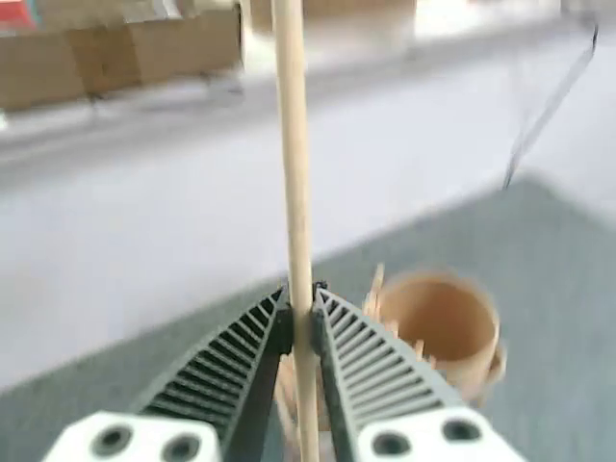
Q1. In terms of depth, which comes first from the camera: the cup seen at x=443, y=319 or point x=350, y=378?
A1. Going with point x=350, y=378.

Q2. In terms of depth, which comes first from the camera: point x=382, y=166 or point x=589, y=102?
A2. Going with point x=382, y=166.

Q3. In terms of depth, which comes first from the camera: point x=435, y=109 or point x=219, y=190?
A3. Going with point x=219, y=190.

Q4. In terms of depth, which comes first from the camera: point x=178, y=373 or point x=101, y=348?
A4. Going with point x=178, y=373.

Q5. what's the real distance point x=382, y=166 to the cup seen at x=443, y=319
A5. Estimated: 0.263 metres.

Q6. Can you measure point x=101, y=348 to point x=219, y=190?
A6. About 0.225 metres.

